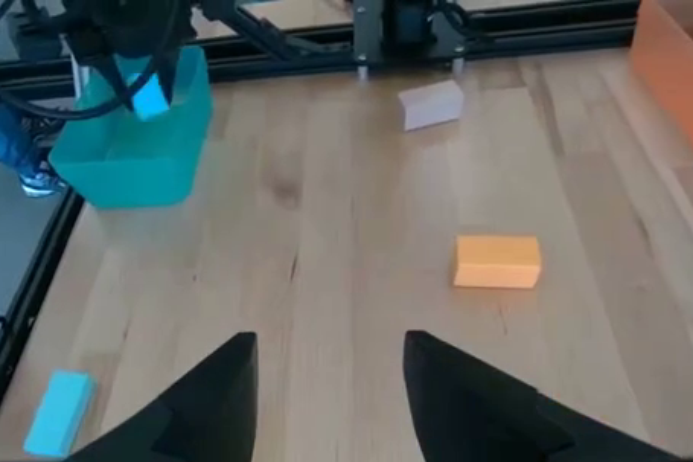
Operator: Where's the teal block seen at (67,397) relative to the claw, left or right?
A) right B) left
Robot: B)
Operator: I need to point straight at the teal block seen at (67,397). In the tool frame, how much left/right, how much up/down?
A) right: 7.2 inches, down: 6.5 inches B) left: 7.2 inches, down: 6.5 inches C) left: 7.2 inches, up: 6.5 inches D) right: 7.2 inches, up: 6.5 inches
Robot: B)
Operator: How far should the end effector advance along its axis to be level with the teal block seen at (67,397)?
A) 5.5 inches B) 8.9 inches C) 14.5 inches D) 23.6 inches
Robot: B)
